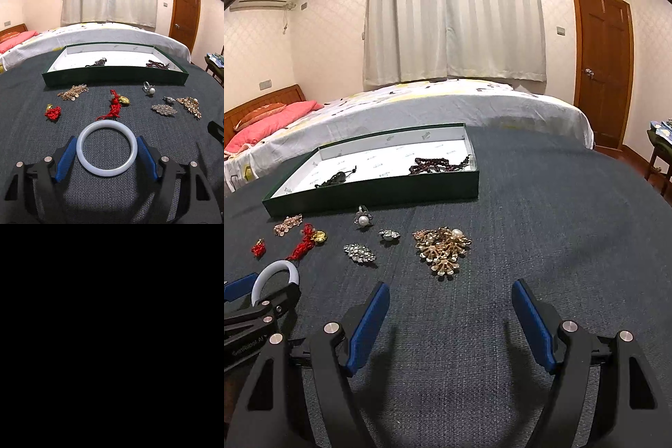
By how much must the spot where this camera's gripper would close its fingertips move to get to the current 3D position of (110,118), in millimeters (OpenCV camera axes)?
(4, -25, 16)

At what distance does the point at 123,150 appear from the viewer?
4.64 inches

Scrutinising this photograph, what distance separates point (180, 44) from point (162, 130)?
687 mm

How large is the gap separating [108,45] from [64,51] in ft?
0.488

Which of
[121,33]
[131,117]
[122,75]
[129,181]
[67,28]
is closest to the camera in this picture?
[129,181]

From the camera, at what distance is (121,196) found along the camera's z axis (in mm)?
82

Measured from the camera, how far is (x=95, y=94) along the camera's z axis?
179 mm

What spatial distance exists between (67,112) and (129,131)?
0.093 m

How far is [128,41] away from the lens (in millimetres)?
474

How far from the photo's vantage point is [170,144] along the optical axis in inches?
4.85

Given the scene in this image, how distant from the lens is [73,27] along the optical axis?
87.7 centimetres

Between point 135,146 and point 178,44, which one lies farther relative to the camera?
point 178,44

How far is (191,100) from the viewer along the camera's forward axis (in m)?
0.172

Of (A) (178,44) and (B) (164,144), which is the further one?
(A) (178,44)

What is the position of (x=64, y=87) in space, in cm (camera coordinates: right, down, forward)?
(-9.0, -4.7, 18.8)

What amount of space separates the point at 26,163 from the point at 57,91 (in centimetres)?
14.0

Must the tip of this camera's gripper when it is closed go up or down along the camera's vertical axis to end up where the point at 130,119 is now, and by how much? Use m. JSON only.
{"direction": "up", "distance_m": 0.024}

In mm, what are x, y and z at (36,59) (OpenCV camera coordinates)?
(-323, -229, 329)

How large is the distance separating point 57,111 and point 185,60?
650 millimetres

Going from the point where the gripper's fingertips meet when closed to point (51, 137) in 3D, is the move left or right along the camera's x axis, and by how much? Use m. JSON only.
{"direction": "left", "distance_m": 0.073}

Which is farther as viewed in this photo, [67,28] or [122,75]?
[67,28]

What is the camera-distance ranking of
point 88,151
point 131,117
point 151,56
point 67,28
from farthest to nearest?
point 67,28
point 151,56
point 131,117
point 88,151

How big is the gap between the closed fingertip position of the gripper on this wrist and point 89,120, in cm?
3.5

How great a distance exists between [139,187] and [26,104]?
225mm

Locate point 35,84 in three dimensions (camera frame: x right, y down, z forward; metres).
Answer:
(-0.181, -0.066, 0.198)

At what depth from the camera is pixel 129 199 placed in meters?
0.080

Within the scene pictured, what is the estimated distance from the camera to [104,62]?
9.61 inches
